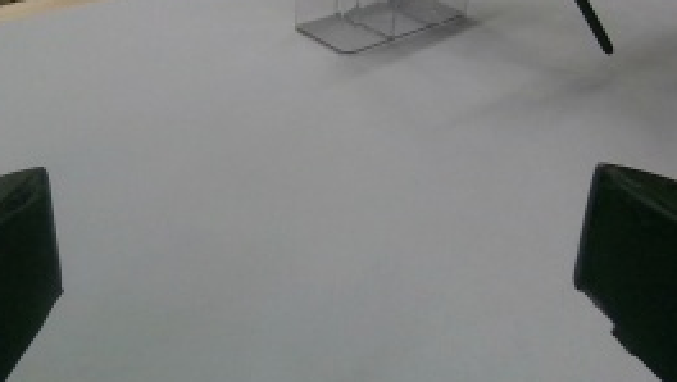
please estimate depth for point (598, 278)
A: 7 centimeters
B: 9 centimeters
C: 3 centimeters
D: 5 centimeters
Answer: B: 9 centimeters
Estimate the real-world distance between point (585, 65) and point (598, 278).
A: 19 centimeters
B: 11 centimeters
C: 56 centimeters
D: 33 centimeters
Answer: D: 33 centimeters
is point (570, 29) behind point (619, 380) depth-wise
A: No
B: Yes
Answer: B: Yes
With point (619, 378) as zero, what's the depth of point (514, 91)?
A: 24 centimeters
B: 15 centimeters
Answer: B: 15 centimeters
